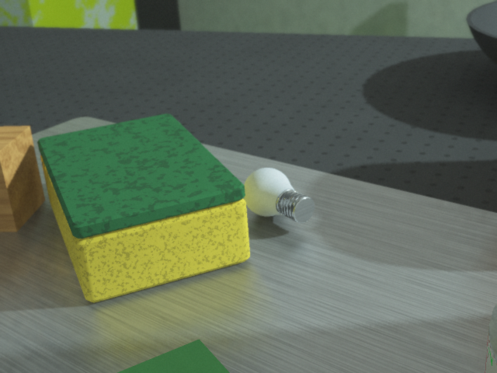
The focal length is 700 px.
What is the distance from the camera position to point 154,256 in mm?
262

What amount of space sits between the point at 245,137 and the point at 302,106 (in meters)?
0.06

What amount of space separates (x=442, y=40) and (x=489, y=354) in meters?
0.46

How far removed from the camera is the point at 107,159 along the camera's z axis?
0.30 m

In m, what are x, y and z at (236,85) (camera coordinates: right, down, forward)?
(-0.009, -0.074, 0.514)

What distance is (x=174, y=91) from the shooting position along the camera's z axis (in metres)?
0.51

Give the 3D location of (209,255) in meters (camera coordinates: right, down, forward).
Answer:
(-0.015, 0.027, 0.271)

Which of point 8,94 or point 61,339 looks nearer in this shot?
point 61,339

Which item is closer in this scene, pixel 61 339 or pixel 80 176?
pixel 61 339

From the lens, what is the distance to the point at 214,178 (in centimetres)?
27.5

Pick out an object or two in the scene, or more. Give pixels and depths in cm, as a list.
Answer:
- bulb (276, 196): 30.0 cm

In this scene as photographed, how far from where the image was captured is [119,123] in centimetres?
34.2

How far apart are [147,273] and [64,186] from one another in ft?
0.17

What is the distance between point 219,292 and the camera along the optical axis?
0.26 metres

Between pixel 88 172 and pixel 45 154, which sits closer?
pixel 88 172

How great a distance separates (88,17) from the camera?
6.899 ft

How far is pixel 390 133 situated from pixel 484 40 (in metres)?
0.09

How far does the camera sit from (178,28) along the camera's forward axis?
4.60m
